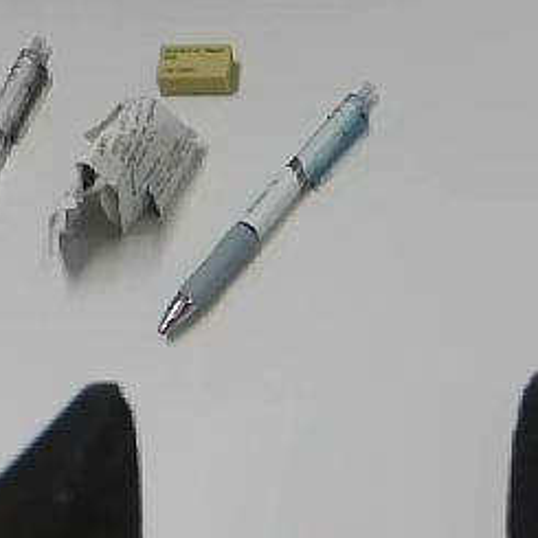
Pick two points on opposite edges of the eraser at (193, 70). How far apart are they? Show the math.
Physical size ≈ 3.4 cm
Edges: (159, 70), (236, 70)
Size in pixels = 236 − 159 = 77 px
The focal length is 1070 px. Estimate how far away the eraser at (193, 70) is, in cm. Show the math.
Depth = focal length × physical size / size in pixels = 1070 × 3.4 / 77 = 47.2 cm
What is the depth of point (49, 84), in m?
0.478
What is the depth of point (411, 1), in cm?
50.1
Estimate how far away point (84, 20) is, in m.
0.503
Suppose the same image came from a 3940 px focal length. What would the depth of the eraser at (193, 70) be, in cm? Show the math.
Depth = focal length × physical size / size in pixels = 3940 × 3.4 / 77 = 174.0 cm
